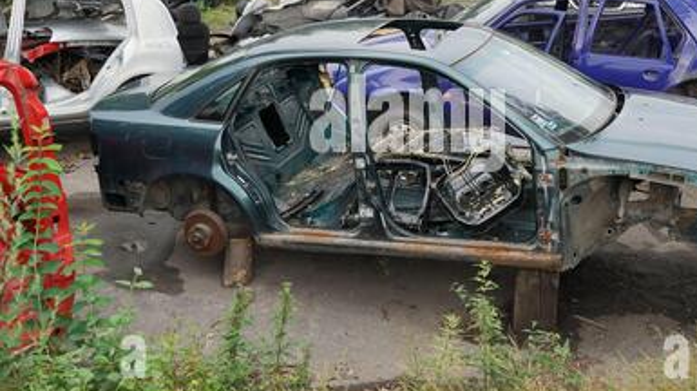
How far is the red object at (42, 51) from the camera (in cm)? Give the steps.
Edges: (23, 60), (63, 43)
Physical span ≈ 37.9 cm
Span in the image = √((63 - 23)² + (60 - 43)²) = 43 px
Focal length ≈ 950 px
Distance = focal length · physical span / span in the image = 950 · 37.9 / 43 = 837.3 cm
